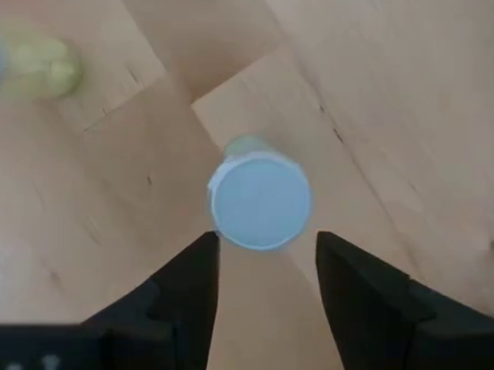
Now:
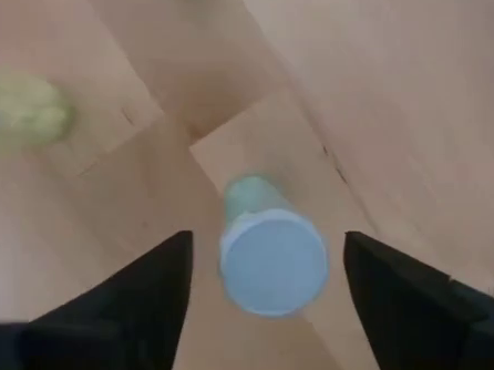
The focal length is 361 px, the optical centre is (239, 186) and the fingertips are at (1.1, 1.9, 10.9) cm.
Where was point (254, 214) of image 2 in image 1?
[239, 156]
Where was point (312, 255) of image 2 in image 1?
[296, 194]
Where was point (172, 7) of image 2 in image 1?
out of view
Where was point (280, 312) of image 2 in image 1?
[269, 246]
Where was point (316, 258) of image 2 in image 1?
[299, 198]
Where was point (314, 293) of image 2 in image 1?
[298, 228]
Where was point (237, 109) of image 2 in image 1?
[237, 68]
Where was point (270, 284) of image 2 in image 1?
[257, 220]
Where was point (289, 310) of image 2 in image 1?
[277, 244]
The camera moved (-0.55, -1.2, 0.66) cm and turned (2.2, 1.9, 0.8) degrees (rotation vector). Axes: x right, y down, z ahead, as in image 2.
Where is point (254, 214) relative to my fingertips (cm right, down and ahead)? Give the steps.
Match in image 1: (239, 156)
Lens distortion: small
Corrected for the turn = (239, 156) rotated by (-2.2, -1.9, -0.8) degrees = (227, 170)
Parallax in y = 170 − 214 = -44 px
Pixels from centre = 170 − 186 = -16 px
Depth = (focal length × move down − pixels from centre × move ahead) ÷ parallax = (361 × (-1.2) − (-16) × 0.66) ÷ (-44) = (-433.2 − (-10.56)) ÷ (-44) = -422.64 ÷ (-44) = 9.6 cm
Right of the camera = (x − centre x) × depth ÷ focal length = (254 − 239) × 9.6 ÷ 361 = 0.4 cm
Down from the camera = (y − centre y) × depth ÷ focal length = (214 − 186) × 9.6 ÷ 361 = 0.7 cm
From the fingertips = (right, down, depth) − fingertips = (0.4, 0.7, 9.6) − (1.1, 1.9, 10.9) = (-0.7, -1.2, -1.3) cm
Between the fingers? maybe
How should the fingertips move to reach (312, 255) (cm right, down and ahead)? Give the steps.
Match in image 1: (296, 194)
Lens distortion: small
Corrected for the turn = (296, 194) rotated by (-2.2, -1.9, -0.8) degrees = (284, 207)
Parallax in y = 207 − 255 = -48 px
Pixels from centre = 207 − 186 = 21 px
Depth = (focal length × move down − pixels from centre × move ahead) ÷ parallax = (361 × (-1.2) − 21 × 0.66) ÷ (-48) = (-433.2 − 13.86) ÷ (-48) = -447.06 ÷ (-48) = 9.3 cm
Right of the camera = (x − centre x) × depth ÷ focal length = (312 − 239) × 9.3 ÷ 361 = 1.9 cm
Down from the camera = (y − centre y) × depth ÷ focal length = (255 − 186) × 9.3 ÷ 361 = 1.8 cm
From the fingertips = (right, down, depth) − fingertips = (1.9, 1.8, 9.3) − (1.1, 1.9, 10.9) = (0.8, -0.1, -1.6) cm
Between the fingers? yes
